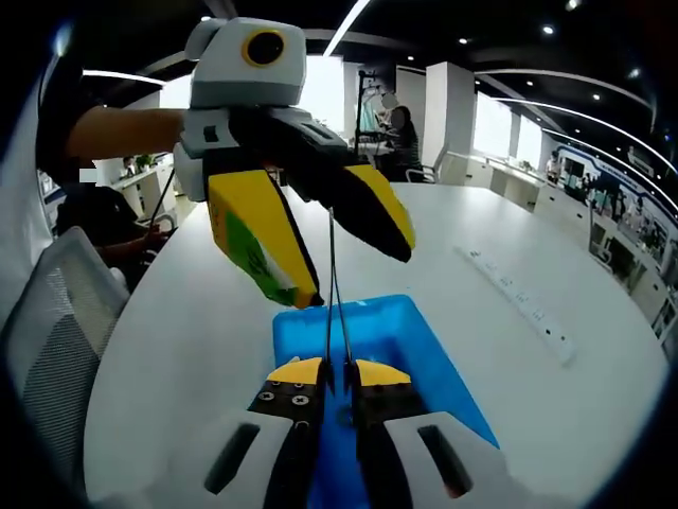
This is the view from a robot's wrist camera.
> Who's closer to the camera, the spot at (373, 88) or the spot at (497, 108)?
spot at (373, 88)
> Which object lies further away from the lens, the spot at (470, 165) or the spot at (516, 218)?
spot at (470, 165)
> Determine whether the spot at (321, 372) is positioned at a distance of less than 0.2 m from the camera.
Yes.
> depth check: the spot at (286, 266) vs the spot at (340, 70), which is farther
spot at (340, 70)
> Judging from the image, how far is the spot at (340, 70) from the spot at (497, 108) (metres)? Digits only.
3.52
